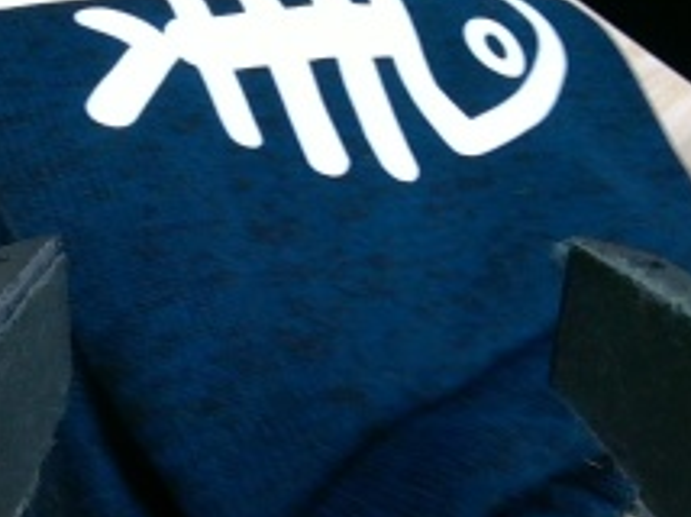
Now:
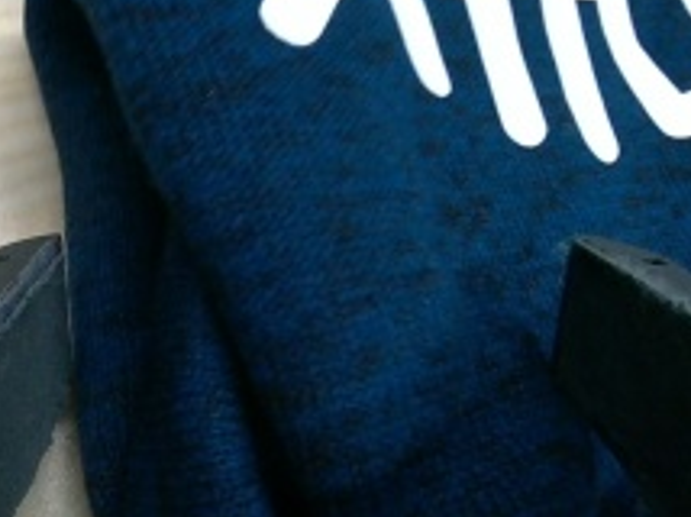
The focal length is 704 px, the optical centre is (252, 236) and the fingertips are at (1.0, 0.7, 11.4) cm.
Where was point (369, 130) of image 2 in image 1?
[175, 180]
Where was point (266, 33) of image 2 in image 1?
[91, 122]
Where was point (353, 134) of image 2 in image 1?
[159, 184]
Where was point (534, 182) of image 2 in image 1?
[339, 201]
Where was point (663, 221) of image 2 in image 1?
[460, 221]
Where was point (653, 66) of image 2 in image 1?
[447, 101]
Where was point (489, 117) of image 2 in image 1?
[296, 158]
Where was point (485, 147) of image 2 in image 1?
[293, 179]
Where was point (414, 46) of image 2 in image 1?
[226, 113]
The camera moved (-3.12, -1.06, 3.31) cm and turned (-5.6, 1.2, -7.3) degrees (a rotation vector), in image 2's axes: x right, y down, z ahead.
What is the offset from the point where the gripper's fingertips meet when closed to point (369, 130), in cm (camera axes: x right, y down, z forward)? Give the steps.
Same point in image 1: (175, 180)
Lens distortion: small
Without the rotation = (175, 180) rotated by (5.6, -1.2, 7.3) degrees = (171, 99)
Parallax in x = 171 - 369 = -198 px
Pixels from centre = 171 - 252 = -81 px
Depth = (focal length · move right - pixels from centre · move ahead) / parallax = (704 · (-3.12) - (-81) · 3.31) / (-198) = (-2196.48 - (-268.11)) / (-198) = -1928.37 / (-198) = 9.7 cm
Right of the camera = (x - centre x) · depth / focal length = (369 - 252) · 9.7 / 704 = 1.6 cm
Down from the camera = (y - centre y) · depth / focal length = (130 - 236) · 9.7 / 704 = -1.5 cm
Offset = (right, down, depth) - fingertips = (1.6, -1.5, 9.7) - (1.0, 0.7, 11.4) = (0.6, -2.2, -1.7) cm
Would the fingertips close on that exact spot? no
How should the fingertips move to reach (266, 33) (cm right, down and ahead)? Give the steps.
Same point in image 1: (91, 122)
Lens distortion: small
Without the rotation = (91, 122) rotated by (5.6, -1.2, 7.3) degrees = (92, 28)
Parallax in x = 92 - 266 = -174 px
Pixels from centre = 92 - 252 = -160 px
Depth = (focal length · move right - pixels from centre · move ahead) / parallax = (704 · (-3.12) - (-160) · 3.31) / (-174) = (-2196.48 - (-529.6)) / (-174) = -1666.88 / (-174) = 9.6 cm
Right of the camera = (x - centre x) · depth / focal length = (266 - 252) · 9.6 / 704 = 0.2 cm
Down from the camera = (y - centre y) · depth / focal length = (33 - 236) · 9.6 / 704 = -2.8 cm
Offset = (right, down, depth) - fingertips = (0.2, -2.8, 9.6) - (1.0, 0.7, 11.4) = (-0.8, -3.5, -1.8) cm
Would the fingertips close on that exact spot? no
